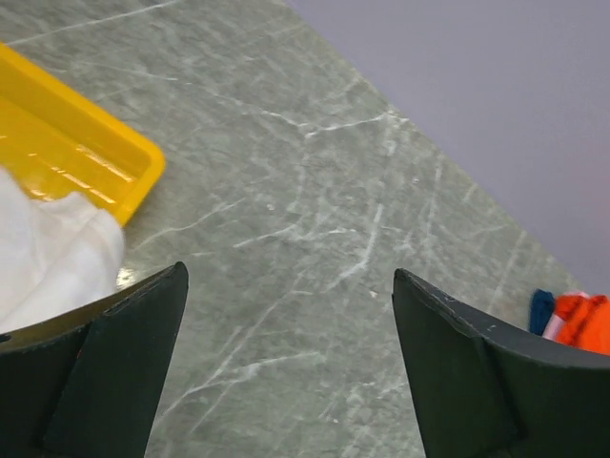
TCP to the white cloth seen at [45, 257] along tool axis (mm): 96
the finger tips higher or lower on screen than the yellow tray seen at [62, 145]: lower
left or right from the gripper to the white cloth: left
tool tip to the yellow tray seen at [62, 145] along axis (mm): 194
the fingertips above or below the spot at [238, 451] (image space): above
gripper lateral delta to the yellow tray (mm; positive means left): +219
